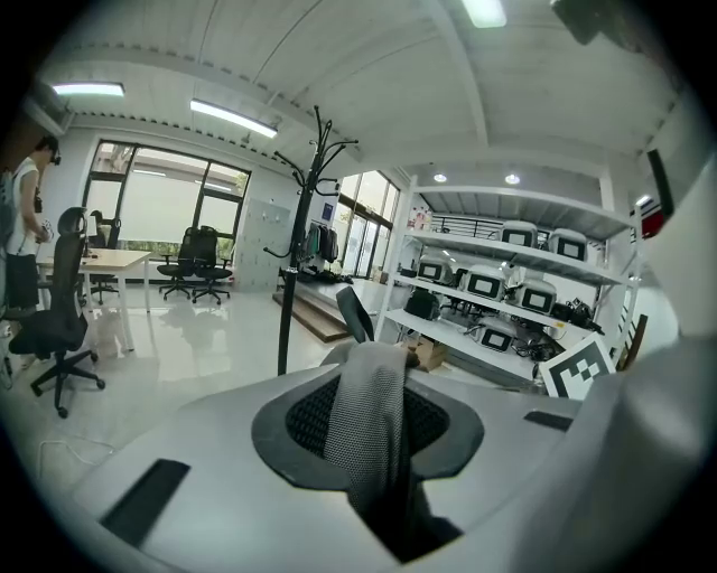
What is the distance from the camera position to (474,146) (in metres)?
1.383

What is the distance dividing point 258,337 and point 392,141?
317.4 centimetres

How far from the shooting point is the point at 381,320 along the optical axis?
5.167 ft

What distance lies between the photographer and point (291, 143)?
2.353m

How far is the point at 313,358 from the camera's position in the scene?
1.655m

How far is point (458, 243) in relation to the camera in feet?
4.160

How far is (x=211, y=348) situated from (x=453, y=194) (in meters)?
2.718

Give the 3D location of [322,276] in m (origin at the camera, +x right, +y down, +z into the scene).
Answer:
(-1.051, -0.218, 4.438)

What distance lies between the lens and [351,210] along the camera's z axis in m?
5.175

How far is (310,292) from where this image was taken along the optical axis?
3487 millimetres

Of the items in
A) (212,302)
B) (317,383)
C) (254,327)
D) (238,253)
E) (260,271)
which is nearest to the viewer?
(317,383)

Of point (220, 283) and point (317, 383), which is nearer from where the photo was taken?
point (317, 383)

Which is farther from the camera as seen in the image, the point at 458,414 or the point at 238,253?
the point at 238,253

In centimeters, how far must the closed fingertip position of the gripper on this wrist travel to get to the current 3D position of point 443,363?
191.5

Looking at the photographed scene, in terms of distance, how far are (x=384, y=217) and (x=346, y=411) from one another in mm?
6973

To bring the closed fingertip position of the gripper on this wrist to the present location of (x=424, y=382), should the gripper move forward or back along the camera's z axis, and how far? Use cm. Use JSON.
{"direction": "back", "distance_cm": 2.9}

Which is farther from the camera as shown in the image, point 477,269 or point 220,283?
point 220,283

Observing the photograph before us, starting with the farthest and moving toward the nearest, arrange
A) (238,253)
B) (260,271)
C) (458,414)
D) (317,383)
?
(260,271), (238,253), (317,383), (458,414)

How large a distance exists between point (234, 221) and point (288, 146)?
6.529 feet

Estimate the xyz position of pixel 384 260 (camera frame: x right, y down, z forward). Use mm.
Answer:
(973, -1040, 6927)

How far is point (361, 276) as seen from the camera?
6.246m

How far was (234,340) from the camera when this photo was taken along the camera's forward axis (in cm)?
155.9

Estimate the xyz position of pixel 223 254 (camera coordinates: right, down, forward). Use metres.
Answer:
(-3.080, -0.684, 3.134)

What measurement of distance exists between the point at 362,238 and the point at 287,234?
2862 mm

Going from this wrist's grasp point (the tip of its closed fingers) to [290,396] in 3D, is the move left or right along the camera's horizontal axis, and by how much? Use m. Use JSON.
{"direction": "left", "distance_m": 0.040}

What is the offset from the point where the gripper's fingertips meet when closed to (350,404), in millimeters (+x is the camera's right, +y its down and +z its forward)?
(-14, 11, -30)

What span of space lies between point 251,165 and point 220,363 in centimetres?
381.4
